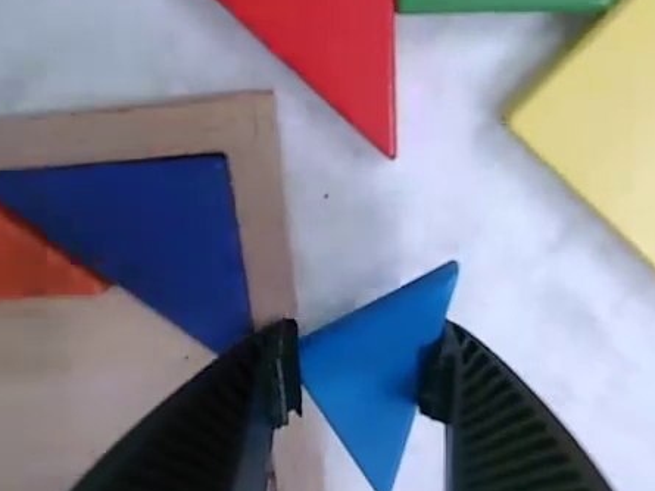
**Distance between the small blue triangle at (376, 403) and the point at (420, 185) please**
4.3cm.

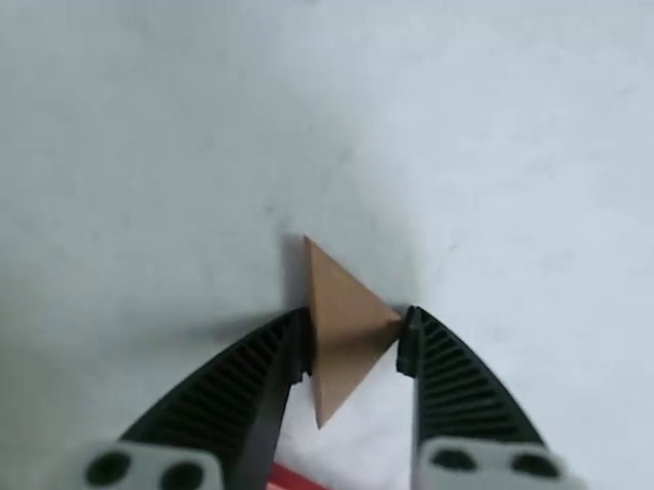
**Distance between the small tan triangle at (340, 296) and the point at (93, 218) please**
6.7cm.

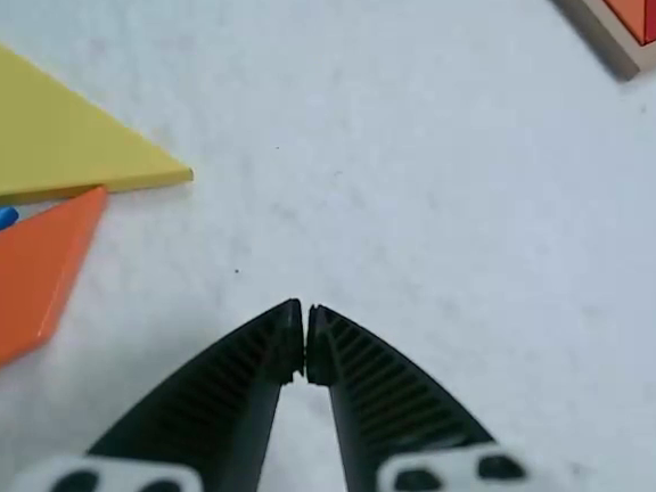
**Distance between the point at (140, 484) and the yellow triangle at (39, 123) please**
13.7cm.

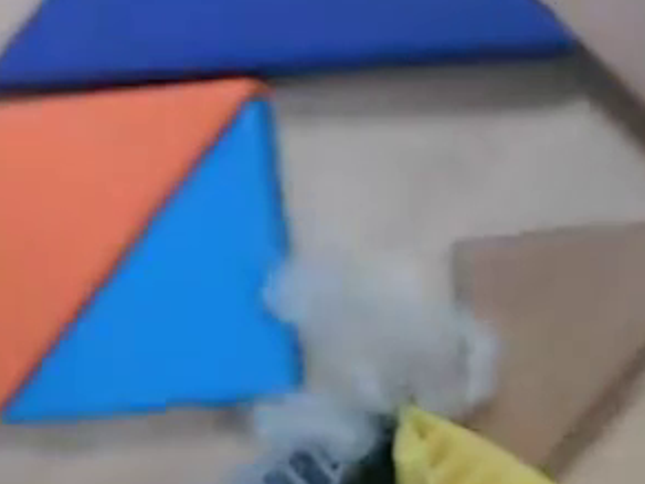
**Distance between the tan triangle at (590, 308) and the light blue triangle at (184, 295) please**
4.8cm.

